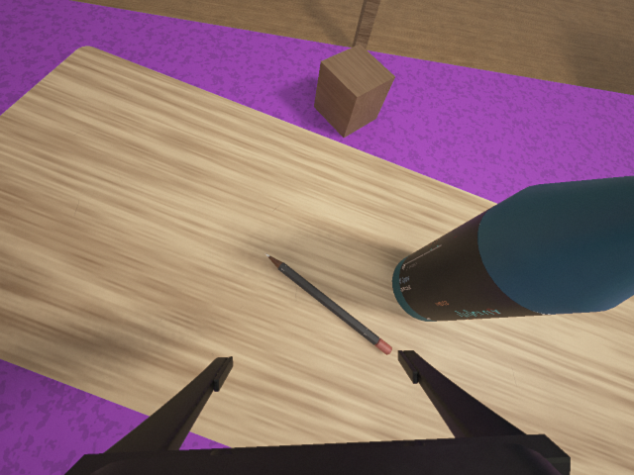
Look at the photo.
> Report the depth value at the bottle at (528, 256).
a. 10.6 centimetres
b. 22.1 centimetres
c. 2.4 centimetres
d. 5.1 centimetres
a
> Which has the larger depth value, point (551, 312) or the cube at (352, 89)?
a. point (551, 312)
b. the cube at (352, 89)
b
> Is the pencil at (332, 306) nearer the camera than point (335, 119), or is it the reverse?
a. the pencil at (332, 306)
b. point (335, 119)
a
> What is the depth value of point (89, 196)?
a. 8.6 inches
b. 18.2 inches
a
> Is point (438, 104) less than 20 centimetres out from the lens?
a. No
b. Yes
a
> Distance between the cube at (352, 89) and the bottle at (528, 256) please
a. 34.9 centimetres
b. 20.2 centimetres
b
